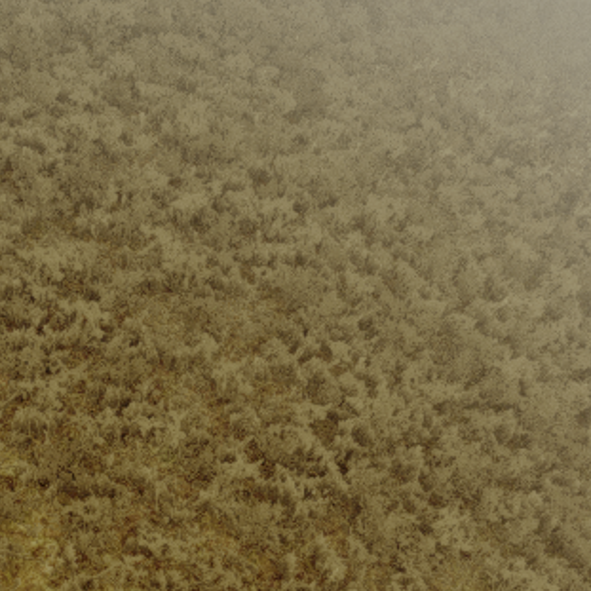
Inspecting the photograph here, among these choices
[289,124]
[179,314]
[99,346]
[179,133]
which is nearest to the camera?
[99,346]

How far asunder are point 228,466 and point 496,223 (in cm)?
829

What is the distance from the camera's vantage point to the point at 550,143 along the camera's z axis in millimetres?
16163

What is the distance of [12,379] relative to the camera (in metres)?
6.73

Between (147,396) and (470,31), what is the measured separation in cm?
1609

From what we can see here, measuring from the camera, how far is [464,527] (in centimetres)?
748

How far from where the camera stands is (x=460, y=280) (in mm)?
10578

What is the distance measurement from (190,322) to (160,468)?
2.13m

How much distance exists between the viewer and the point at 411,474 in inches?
305

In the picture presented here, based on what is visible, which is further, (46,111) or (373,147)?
(373,147)

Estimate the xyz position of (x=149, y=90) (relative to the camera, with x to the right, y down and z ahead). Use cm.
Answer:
(-271, -361, 1126)

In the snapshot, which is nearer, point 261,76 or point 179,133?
point 179,133

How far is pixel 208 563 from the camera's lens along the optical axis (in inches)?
239

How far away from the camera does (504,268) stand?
1184 centimetres

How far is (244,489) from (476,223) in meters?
6.98

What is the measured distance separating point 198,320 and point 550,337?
5.93 m

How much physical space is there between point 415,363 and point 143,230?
4284 mm

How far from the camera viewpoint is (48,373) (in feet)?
22.9

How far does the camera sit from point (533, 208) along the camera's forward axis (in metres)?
13.3

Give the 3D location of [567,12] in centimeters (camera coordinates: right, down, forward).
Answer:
(843, -882, 2247)

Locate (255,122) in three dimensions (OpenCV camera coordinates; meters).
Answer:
(-0.85, -3.14, 11.94)

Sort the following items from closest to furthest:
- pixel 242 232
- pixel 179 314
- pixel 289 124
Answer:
pixel 179 314 → pixel 242 232 → pixel 289 124
